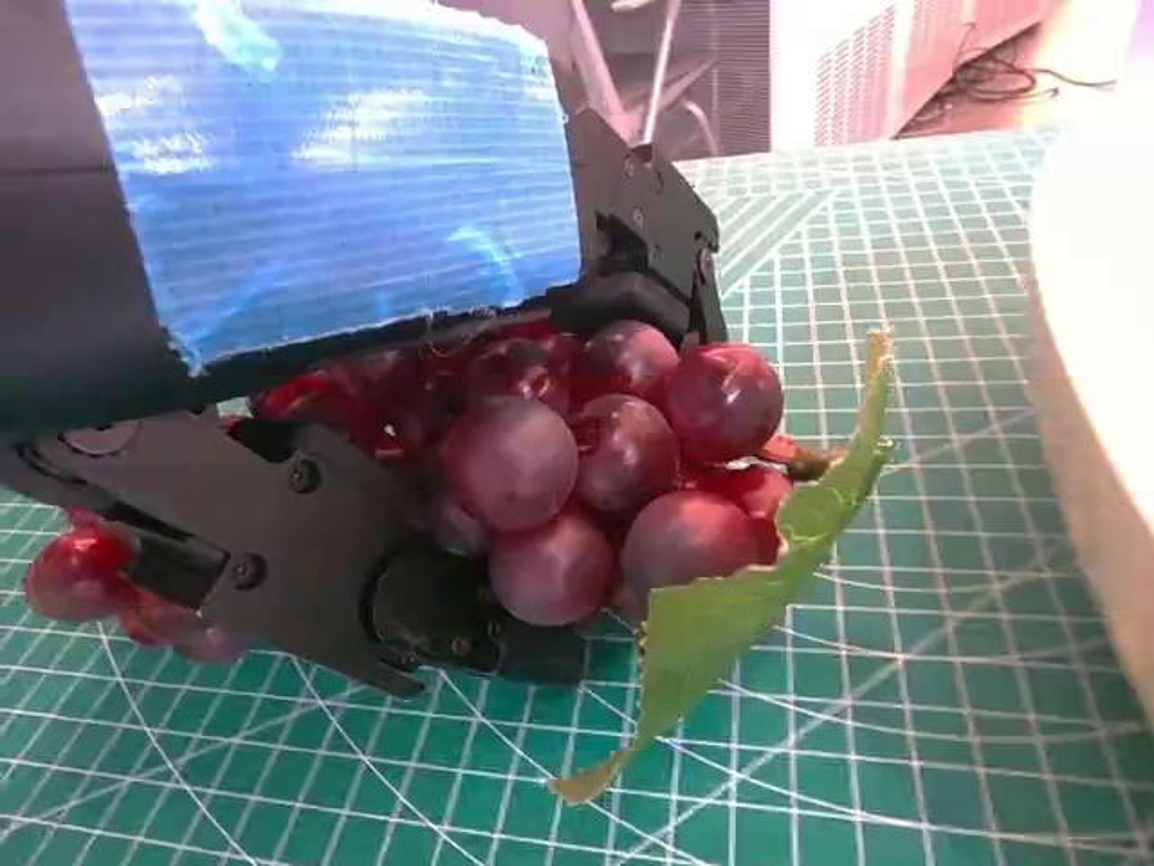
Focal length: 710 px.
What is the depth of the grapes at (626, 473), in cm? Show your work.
True size ≈ 1.8 cm
Edges: (626, 396), (626, 516)
Size in the image = 516 − 396 = 120 px
Distance from the camera = focal length × true size / size in the image = 710 × 1.8 / 120 = 10.7 cm
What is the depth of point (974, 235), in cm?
23.2
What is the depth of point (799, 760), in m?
0.117
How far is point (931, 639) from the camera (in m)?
0.129
